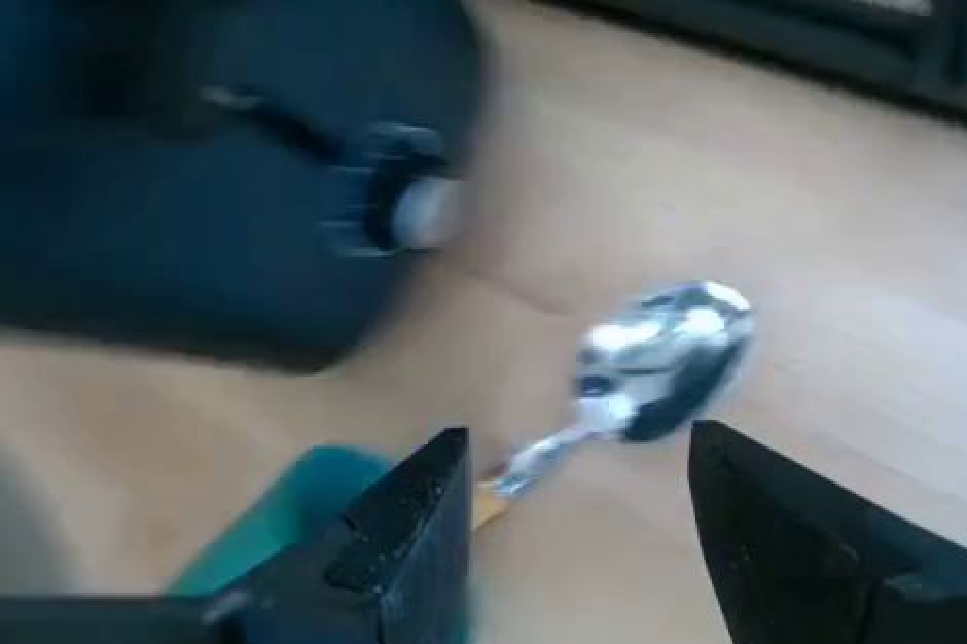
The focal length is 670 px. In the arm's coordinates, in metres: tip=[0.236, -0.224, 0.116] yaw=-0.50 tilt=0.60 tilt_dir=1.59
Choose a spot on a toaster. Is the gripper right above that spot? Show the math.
Toaster: at (120, 151)
Where the gripper would land: (655, 458)
Gap right in the picture ≈ -0.074 m
Gap up in the picture ≈ 0.053 m
Picture right, in the arm's axes = (cos(yaw), sin(yaw)) = (cos(-0.50), sin(-0.50)) = (0.878, -0.479)
Picture up, in the arm's axes = (-sin(yaw), cos(yaw)) = (0.479, 0.878)
Move = gap right × picture right + gap up × picture up = -0.074 × (0.878, -0.479) + 0.053 × (0.479, 0.878) = (-0.040, 0.082) m
New position = tip + move = (0.236, -0.224) + (-0.040, 0.082) = (0.196, -0.142) m
Length of the move = √((-0.040)² + 0.082²) = 0.091 m
Lined up (within 0.02 m)? 0.091 ≥ 0.02, so no
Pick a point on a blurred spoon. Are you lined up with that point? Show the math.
Blurred spoon: at (645, 375)
Where the gripper would land: (655, 458)
Gap right in the picture ≈ -0.001 m
Gap up in the picture ≈ 0.025 m
Picture right, in the arm's axes = (cos(yaw), sin(yaw)) = (cos(-0.50), sin(-0.50)) = (0.878, -0.479)
Picture up, in the arm's axes = (-sin(yaw), cos(yaw)) = (0.479, 0.878)
Move = gap right × picture right + gap up × picture up = -0.001 × (0.878, -0.479) + 0.025 × (0.479, 0.878) = (0.011, 0.022) m
New position = tip + move = (0.236, -0.224) + (0.011, 0.022) = (0.247, -0.202) m
Length of the move = √(0.011² + 0.022²) = 0.025 m
Lined up (within 0.02 m)? 0.025 ≥ 0.02, so no
